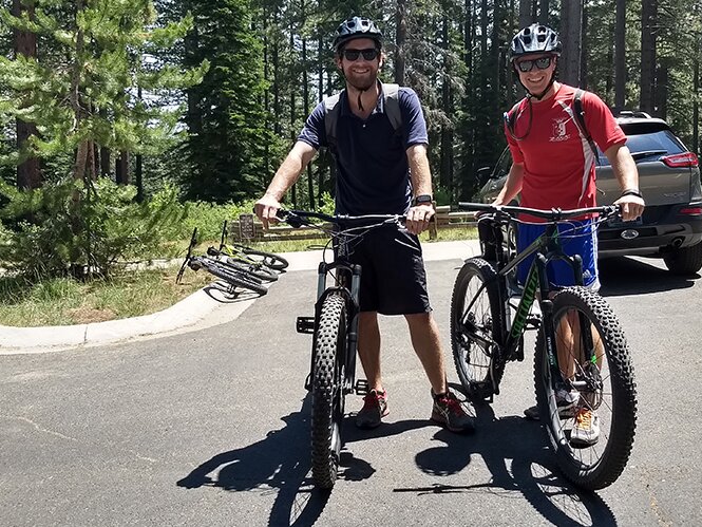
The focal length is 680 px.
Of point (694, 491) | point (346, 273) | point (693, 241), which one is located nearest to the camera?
point (694, 491)

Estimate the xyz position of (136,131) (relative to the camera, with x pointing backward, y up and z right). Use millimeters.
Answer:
(-8961, 1722, -2795)

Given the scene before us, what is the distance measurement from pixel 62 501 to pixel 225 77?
33646mm

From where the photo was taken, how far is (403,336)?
20.1 ft

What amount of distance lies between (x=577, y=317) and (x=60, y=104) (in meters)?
7.69

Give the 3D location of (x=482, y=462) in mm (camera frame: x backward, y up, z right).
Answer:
(-3480, -1014, 675)

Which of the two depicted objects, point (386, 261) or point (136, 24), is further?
point (136, 24)

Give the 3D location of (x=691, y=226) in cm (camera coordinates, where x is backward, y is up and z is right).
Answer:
(-737, 40, 371)

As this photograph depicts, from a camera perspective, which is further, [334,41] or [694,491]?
[334,41]

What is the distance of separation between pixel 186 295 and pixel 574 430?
6250 millimetres

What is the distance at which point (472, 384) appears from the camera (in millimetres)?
4304

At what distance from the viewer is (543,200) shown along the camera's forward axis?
3.86 meters

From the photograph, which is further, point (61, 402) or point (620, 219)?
point (61, 402)

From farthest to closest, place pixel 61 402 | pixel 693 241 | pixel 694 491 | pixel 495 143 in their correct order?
1. pixel 495 143
2. pixel 693 241
3. pixel 61 402
4. pixel 694 491

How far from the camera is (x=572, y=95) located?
3.71 m

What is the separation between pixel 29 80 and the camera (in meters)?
8.45

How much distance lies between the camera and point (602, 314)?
293cm

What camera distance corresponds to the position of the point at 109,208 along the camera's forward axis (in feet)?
30.2

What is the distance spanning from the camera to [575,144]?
3705 millimetres

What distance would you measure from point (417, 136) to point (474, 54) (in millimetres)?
50029

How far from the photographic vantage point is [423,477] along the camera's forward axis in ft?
10.9

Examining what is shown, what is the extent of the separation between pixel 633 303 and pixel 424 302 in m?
3.97

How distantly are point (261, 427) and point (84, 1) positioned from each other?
7.66 m
